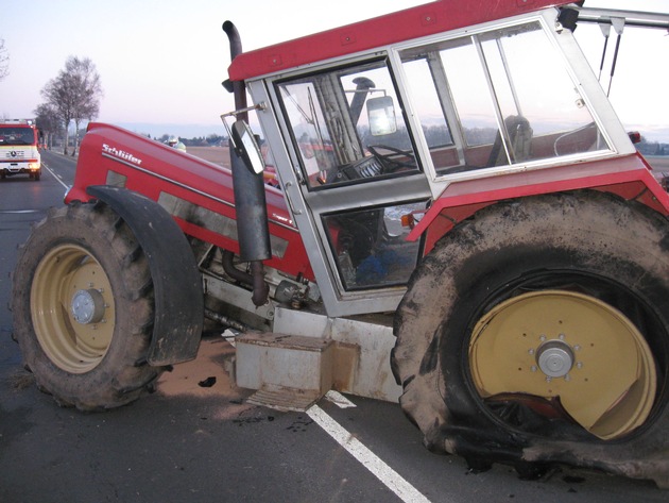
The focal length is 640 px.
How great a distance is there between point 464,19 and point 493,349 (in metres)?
1.62

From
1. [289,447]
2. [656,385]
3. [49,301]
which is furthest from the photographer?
[49,301]

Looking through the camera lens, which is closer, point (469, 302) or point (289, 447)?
point (469, 302)

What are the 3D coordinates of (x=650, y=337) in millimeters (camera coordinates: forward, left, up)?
(2848, -1412, -385)

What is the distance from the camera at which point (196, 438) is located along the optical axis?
3.65 metres

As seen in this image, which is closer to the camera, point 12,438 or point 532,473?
point 532,473

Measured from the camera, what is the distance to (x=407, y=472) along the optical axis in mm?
3244

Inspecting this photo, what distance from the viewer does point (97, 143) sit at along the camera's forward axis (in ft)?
15.4

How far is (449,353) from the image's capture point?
10.0 ft

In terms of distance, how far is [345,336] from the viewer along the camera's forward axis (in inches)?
153

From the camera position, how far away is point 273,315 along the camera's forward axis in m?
4.32

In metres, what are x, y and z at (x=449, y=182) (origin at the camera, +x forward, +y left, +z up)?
(3.16, -0.57, 0.34)

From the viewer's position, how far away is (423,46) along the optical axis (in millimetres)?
3074

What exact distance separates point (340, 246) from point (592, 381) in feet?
4.91

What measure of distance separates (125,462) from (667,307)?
2.75 metres

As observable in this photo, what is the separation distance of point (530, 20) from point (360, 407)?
8.02ft

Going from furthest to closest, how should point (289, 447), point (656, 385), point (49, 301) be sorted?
point (49, 301)
point (289, 447)
point (656, 385)

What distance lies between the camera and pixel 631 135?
386cm

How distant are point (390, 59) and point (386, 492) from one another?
211 centimetres

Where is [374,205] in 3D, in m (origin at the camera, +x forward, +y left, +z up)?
(3.43, -0.21, 0.25)

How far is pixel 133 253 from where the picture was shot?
3.70 metres

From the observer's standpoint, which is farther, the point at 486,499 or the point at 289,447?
the point at 289,447

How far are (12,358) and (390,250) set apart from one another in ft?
10.7
